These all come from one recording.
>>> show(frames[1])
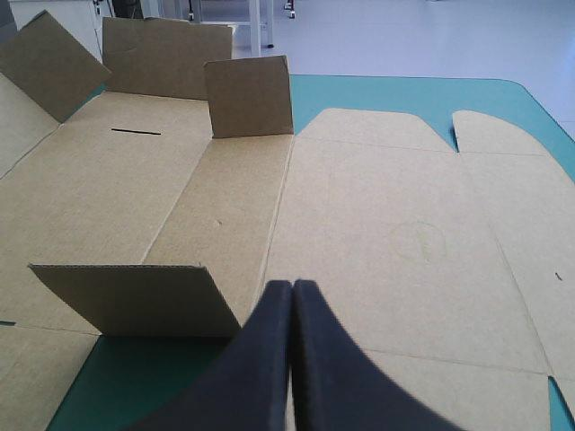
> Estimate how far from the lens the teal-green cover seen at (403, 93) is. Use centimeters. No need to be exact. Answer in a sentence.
The distance between the camera and the teal-green cover seen at (403, 93) comes out to 62 cm.
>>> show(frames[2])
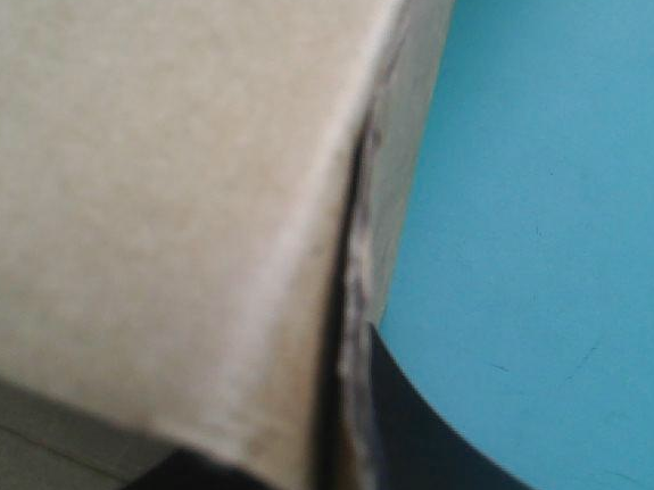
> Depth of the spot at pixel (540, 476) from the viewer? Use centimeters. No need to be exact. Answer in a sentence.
The camera sees the spot at pixel (540, 476) at a depth of 21 cm.
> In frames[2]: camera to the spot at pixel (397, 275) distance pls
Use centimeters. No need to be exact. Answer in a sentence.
The scene depth at the spot at pixel (397, 275) is 24 cm.
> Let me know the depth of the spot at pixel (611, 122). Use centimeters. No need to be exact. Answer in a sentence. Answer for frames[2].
Looking through the camera, the spot at pixel (611, 122) is about 27 cm away.
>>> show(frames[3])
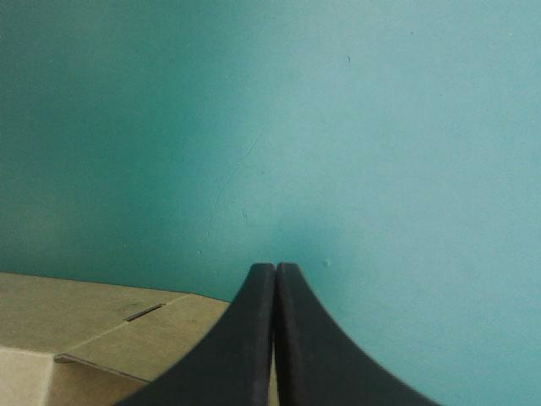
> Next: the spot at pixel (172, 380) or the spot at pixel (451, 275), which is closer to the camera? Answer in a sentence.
The spot at pixel (172, 380) and the spot at pixel (451, 275) differ in depth, and the closer of them is the spot at pixel (172, 380).
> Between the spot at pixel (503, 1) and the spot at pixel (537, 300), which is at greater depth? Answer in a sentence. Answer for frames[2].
Measured from the camera, the farther of the spot at pixel (503, 1) and the spot at pixel (537, 300) is the spot at pixel (503, 1).
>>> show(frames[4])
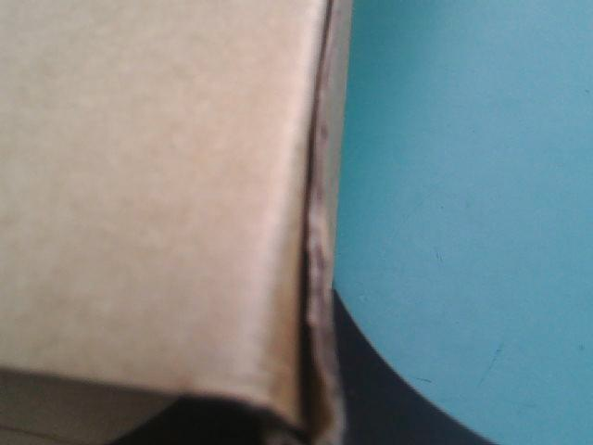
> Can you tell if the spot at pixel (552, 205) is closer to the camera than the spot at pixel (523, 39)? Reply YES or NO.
YES
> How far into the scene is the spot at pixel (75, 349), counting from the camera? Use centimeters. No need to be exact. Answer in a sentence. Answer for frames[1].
The z-distance from the camera to the spot at pixel (75, 349) is 28 cm.
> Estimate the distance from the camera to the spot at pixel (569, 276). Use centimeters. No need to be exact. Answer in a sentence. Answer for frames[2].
The spot at pixel (569, 276) has a depth from the camera of 24 cm.
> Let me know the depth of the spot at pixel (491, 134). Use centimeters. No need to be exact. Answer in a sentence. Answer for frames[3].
The spot at pixel (491, 134) appears at a camera distance of 33 cm.
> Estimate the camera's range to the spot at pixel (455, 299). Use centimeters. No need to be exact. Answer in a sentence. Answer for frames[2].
The distance between the lens and the spot at pixel (455, 299) is 24 cm.
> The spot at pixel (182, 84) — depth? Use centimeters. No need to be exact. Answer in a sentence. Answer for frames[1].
The distance between the lens and the spot at pixel (182, 84) is 59 cm.
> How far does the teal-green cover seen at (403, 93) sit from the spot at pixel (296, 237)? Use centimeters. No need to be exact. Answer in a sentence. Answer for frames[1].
The distance separating the spot at pixel (296, 237) and the teal-green cover seen at (403, 93) is roughly 34 cm.
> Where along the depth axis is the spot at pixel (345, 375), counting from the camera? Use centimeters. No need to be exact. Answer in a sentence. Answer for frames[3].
From where the picture was taken, the spot at pixel (345, 375) is about 7 cm away.
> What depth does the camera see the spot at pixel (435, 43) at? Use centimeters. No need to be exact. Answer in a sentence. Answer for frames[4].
The scene depth at the spot at pixel (435, 43) is 33 cm.
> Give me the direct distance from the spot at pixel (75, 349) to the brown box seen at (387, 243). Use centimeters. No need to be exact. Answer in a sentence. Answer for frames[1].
The Euclidean distance from the spot at pixel (75, 349) to the brown box seen at (387, 243) measures 24 cm.
